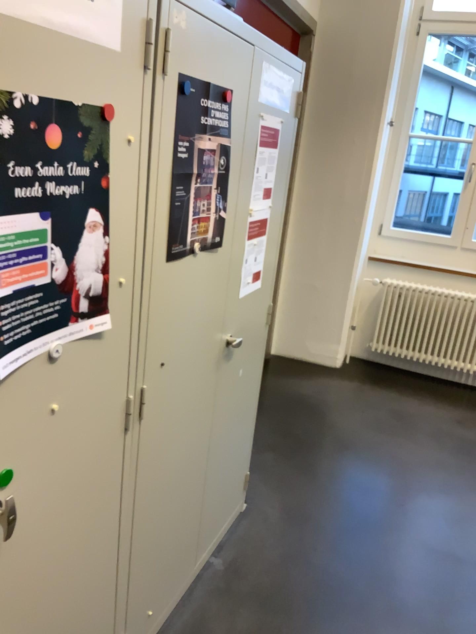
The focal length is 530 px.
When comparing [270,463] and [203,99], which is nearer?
[203,99]

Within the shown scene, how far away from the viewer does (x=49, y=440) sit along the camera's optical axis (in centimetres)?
101

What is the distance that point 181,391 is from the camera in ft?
5.12

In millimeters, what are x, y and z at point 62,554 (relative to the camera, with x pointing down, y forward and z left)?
(523, 1135, 374)

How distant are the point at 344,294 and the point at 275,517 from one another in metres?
2.08

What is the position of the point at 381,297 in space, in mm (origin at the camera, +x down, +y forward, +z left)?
(-102, 4223, -1149)

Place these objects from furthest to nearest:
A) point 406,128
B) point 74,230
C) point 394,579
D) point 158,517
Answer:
point 406,128 > point 394,579 > point 158,517 > point 74,230

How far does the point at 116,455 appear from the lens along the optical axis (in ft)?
4.17

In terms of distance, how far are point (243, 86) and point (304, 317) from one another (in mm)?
2880

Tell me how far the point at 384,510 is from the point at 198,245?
1.78m

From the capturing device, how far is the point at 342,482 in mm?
2727

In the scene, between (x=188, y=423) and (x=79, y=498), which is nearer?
(x=79, y=498)

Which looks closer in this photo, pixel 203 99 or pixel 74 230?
pixel 74 230

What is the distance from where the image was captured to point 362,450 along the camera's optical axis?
10.0ft

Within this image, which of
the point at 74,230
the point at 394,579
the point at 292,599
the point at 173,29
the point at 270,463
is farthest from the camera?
the point at 270,463

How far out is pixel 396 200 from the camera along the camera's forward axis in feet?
14.2

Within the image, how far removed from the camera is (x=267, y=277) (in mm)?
2051

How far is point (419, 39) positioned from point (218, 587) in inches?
154

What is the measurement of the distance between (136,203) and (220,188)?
0.44m

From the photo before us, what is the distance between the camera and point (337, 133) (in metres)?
3.82

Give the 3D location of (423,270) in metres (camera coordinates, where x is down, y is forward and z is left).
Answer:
(-0.32, 4.27, -1.50)

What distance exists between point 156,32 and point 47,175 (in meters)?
0.42

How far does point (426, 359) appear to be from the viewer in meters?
4.19
